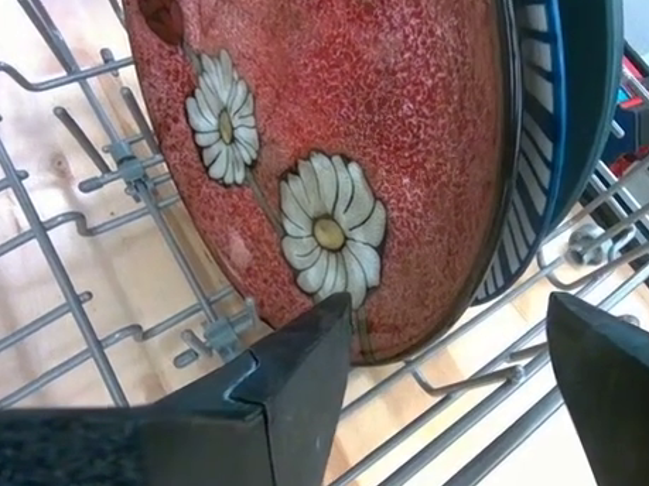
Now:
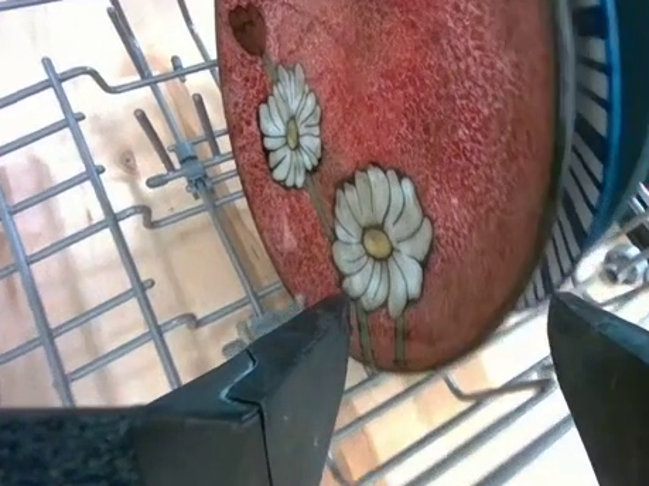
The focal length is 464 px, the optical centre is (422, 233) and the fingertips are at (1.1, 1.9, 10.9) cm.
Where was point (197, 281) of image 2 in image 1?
[144, 290]
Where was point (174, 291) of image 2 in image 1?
[119, 302]
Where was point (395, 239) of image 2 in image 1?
[347, 227]
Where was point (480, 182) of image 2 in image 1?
[430, 158]
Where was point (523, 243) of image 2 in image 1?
[483, 215]
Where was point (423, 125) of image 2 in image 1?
[364, 103]
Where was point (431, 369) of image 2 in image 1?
[399, 359]
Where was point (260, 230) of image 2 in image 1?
[202, 233]
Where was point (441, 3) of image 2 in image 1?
out of view
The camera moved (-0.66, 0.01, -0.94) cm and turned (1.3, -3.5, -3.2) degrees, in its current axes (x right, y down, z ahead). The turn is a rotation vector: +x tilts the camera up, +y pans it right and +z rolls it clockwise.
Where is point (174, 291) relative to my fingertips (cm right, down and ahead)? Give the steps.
Match in image 1: (119, 302)
Lens distortion: small, but the shift is too small to rely on once the turn is undone
Depth ≈ 24.6 cm
Right of the camera ≈ -13.3 cm
Down from the camera ≈ 3.1 cm
From the fingertips = (right, down, depth) - fingertips = (-13.3, 3.1, 24.6) - (1.1, 1.9, 10.9) = (-14.4, 1.2, 13.7) cm
Between the fingers? no
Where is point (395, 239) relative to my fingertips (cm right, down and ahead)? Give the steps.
Match in image 1: (347, 227)
Lens distortion: small
With the camera's turn undone = (347, 227) rotated by (-1.3, 3.5, 3.2) degrees = (376, 234)
Shift in x = 376 - 395 = -19 px
Pixels from centre = 376 - 422 = -46 px
Depth = (focal length · move right - pixels from centre · move ahead) / shift = (464 · (-0.66) - (-46) · (-0.94)) / (-19) = (-306.24 - 43.24) / (-19) = -349.48 / (-19) = 18.4 cm
Right of the camera = (x - centre x) · depth / focal length = (395 - 422) · 18.4 / 464 = -1.1 cm
Down from the camera = (y - centre y) · depth / focal length = (239 - 233) · 18.4 / 464 = 0.2 cm
From the fingertips = (right, down, depth) - fingertips = (-1.1, 0.2, 18.4) - (1.1, 1.9, 10.9) = (-2.2, -1.7, 7.5) cm
Between the fingers? no
